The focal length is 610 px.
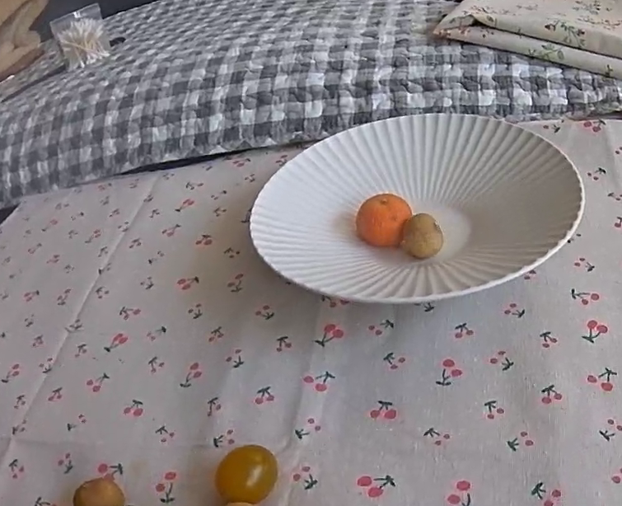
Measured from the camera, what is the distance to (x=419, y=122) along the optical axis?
0.469 meters

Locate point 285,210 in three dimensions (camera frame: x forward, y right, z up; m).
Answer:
(0.424, -0.018, 0.029)

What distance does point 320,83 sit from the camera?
0.559 m

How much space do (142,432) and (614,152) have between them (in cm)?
39.5

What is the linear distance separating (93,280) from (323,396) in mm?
241

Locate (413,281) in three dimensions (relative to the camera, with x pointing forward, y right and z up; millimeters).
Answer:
(356, 60, -16)

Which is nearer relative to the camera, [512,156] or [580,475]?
[580,475]

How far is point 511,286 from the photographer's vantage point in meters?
0.363

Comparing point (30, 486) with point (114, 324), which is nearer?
point (30, 486)

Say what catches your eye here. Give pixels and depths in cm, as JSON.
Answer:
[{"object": "tangerine", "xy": [383, 217], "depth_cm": 39.4}, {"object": "white ribbed bowl", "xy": [494, 166], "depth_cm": 42.4}, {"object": "small brown fruit", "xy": [421, 236], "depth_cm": 38.2}, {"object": "yellow tomato", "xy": [245, 472], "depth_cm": 27.5}]

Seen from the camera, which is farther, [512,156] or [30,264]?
[30,264]

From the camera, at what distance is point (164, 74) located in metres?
0.627

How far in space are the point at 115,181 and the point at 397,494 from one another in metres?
0.452

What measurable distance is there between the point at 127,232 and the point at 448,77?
30.8 cm

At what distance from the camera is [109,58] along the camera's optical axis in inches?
30.00

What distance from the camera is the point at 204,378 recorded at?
358mm

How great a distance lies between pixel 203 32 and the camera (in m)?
0.733

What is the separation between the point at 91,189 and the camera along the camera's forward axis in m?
0.606
